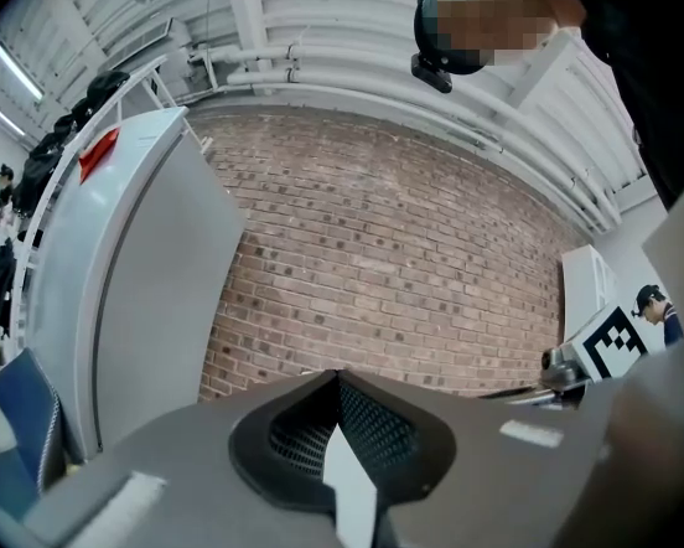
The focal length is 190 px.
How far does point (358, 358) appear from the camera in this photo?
734mm

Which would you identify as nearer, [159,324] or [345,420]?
[345,420]

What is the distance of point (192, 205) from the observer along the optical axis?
1.372ft

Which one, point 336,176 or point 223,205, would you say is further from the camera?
point 336,176

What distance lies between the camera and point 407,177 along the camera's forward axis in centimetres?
96.8

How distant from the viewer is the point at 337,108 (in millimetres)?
1074

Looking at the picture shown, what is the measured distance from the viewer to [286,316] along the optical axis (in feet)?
2.451

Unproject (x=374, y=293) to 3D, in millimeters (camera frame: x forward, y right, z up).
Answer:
(802, 142, -83)

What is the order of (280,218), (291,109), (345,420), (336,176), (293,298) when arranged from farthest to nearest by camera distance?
(291,109), (336,176), (280,218), (293,298), (345,420)

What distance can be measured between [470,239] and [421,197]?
1.149ft

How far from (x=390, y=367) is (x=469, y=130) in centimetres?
150.0

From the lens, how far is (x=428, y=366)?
74.9cm

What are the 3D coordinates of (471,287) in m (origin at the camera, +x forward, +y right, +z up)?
(0.855, 0.660, -0.062)

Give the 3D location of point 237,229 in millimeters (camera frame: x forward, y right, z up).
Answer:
(696, -426, 184)

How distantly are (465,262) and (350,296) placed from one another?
0.633 m

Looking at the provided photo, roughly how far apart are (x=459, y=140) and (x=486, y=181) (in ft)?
1.252

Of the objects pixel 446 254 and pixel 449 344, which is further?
pixel 446 254

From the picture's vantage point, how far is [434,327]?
2.597ft

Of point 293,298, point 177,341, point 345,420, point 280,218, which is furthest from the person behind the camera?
point 280,218

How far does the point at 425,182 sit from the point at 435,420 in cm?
117.3

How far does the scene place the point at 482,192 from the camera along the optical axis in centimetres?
101.7

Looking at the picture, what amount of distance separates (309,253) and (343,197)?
1.104ft

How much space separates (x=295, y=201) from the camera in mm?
871
